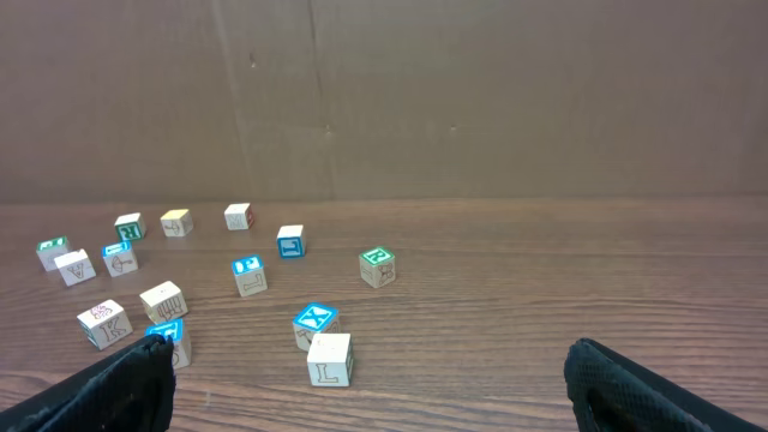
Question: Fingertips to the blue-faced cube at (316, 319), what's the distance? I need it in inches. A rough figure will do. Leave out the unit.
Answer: 10

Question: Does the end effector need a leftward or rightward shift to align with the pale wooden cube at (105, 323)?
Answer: left

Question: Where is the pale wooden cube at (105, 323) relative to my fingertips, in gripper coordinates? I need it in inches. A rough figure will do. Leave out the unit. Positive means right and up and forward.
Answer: [-10, -7, 8]

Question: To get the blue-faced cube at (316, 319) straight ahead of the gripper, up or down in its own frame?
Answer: down

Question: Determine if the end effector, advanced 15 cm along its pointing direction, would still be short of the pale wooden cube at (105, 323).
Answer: Yes

